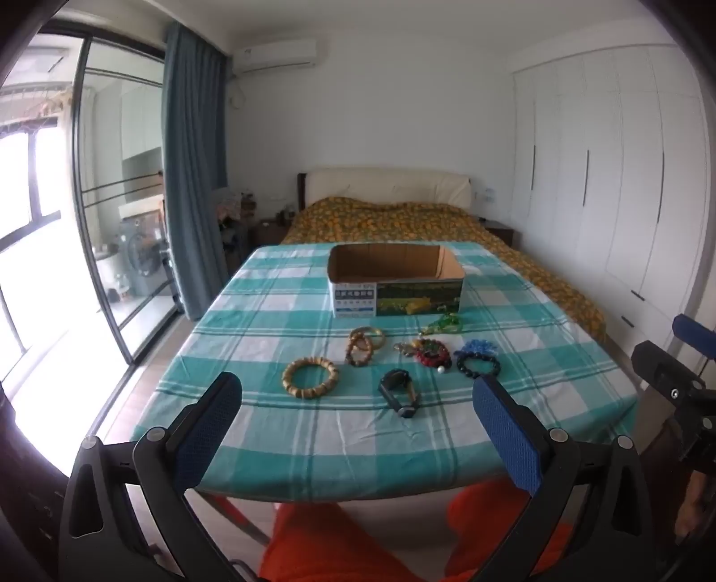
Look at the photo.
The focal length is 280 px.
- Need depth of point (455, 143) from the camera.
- 2.434 m.
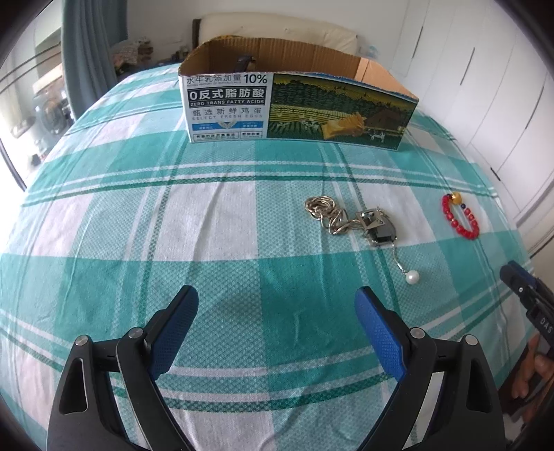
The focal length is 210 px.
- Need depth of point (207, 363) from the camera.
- 0.101 m.
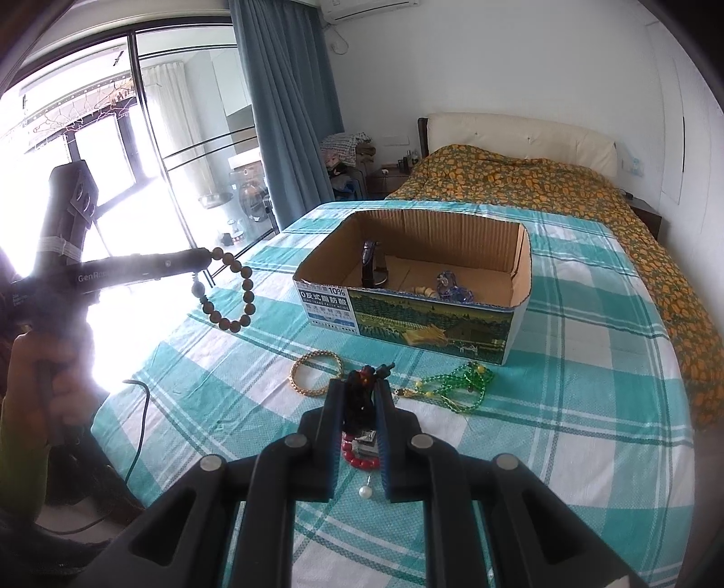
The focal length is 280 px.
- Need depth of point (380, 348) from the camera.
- 0.345 m.
